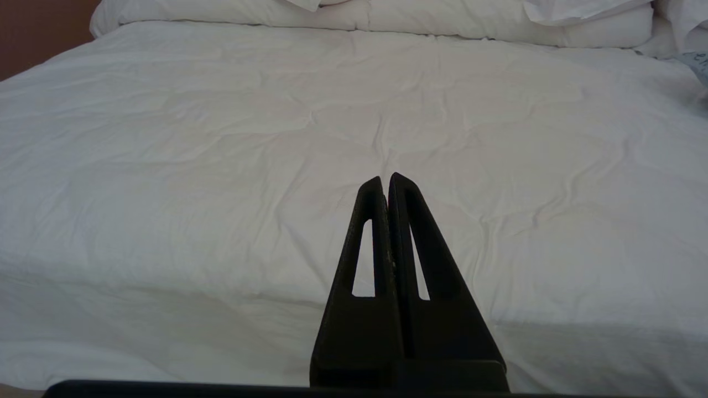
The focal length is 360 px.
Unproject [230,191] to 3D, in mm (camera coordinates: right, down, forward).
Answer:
(-174, -18, 501)

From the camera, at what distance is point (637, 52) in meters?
1.10

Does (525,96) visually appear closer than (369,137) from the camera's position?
No

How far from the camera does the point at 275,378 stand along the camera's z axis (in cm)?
51.4

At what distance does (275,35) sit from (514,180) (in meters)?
0.80

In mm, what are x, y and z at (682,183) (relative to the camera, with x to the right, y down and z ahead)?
(538, -35, 586)

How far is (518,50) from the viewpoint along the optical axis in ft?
3.46

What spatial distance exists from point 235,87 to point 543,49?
902 mm

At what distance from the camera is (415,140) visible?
635mm

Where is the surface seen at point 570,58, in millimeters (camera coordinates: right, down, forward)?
(619, -422, 1027)

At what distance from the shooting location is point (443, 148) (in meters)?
0.62

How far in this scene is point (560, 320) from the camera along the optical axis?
408mm

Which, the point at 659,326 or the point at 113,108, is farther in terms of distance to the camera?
the point at 113,108

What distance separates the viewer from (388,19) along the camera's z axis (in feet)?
3.57

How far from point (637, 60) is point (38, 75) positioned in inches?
59.49

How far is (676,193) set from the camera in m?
0.56

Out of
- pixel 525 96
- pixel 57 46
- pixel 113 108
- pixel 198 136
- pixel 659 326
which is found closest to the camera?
pixel 659 326

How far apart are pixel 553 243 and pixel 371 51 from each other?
72.7cm

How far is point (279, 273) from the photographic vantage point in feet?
1.38

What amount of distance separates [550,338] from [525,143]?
0.36 meters

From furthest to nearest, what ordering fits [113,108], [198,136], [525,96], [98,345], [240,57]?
1. [240,57]
2. [525,96]
3. [113,108]
4. [198,136]
5. [98,345]

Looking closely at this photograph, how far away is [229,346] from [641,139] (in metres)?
0.82

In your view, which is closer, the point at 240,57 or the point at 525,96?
the point at 525,96
